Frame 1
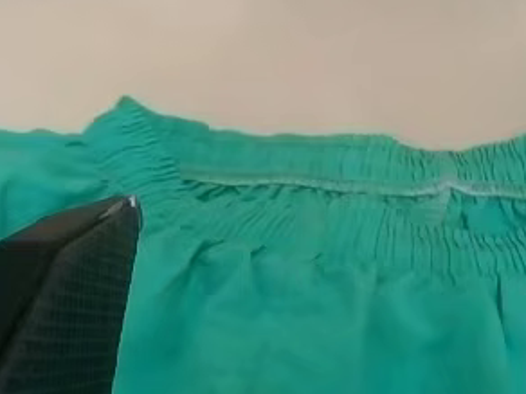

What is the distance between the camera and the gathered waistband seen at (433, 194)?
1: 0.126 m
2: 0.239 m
2: 0.239 m

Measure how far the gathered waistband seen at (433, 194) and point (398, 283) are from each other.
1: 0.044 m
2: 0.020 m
1: 0.044 m

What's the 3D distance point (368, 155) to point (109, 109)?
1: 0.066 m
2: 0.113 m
2: 0.113 m

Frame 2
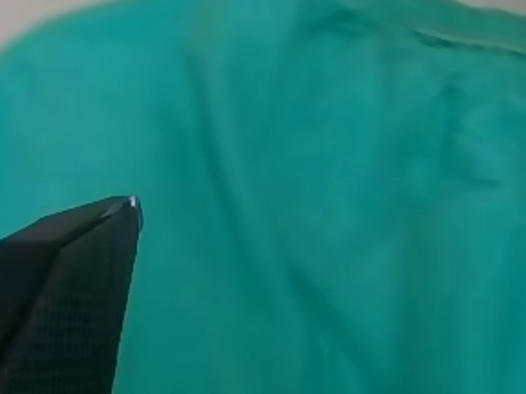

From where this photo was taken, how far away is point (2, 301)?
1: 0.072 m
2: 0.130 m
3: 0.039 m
1: 0.072 m

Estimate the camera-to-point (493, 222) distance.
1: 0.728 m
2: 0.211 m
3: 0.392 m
2: 0.211 m

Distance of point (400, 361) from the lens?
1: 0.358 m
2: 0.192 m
2: 0.192 m

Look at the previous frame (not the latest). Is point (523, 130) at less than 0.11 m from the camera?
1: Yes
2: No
2: No

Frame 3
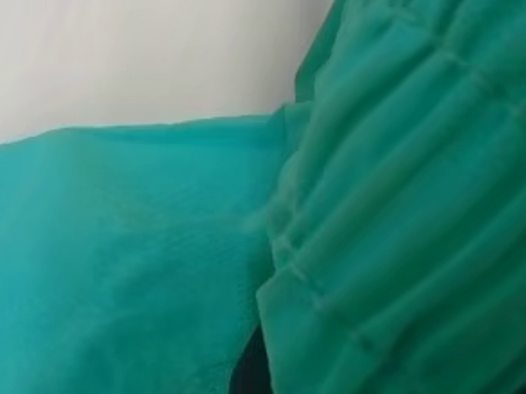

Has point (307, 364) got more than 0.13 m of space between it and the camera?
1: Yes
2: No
2: No

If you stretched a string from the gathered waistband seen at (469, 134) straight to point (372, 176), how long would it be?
0.009 m

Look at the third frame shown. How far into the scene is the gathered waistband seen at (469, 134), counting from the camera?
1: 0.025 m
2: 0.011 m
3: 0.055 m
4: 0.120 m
3: 0.055 m

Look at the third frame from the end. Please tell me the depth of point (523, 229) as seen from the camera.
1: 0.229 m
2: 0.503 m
1: 0.229 m

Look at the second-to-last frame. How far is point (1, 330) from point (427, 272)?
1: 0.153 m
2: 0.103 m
1: 0.153 m

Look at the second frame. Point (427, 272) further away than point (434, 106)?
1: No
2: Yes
1: No

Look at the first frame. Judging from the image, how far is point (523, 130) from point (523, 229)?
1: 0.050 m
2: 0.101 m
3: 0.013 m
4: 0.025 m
1: 0.050 m

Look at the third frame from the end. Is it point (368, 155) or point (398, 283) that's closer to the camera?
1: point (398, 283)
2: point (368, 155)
1: point (398, 283)

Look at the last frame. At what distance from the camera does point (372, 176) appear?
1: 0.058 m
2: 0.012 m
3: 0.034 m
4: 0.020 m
1: 0.058 m

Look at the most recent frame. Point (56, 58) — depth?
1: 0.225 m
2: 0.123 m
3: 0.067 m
1: 0.225 m

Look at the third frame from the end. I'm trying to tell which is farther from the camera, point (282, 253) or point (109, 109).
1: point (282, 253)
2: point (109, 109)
2: point (109, 109)

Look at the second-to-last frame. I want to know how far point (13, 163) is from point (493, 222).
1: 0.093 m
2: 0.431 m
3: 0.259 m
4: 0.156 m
4: 0.156 m

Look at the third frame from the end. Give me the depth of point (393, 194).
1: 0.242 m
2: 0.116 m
1: 0.242 m

